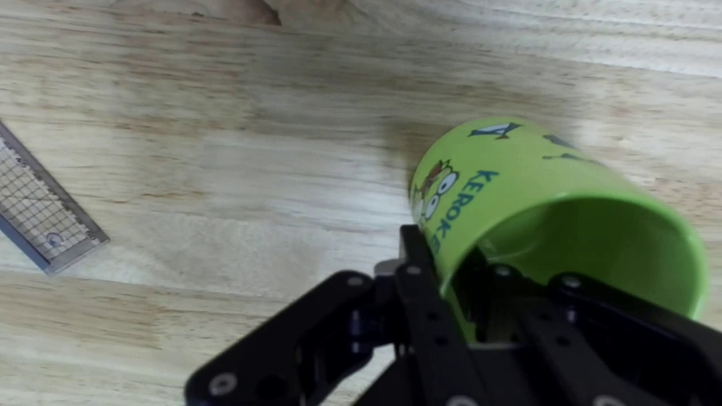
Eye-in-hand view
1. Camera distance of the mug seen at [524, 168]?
5.2 inches
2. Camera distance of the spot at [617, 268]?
6.3 inches
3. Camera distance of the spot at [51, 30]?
7.5 inches
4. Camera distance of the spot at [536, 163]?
5.3 inches
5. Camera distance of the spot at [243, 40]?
7.5 inches
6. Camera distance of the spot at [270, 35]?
7.5 inches
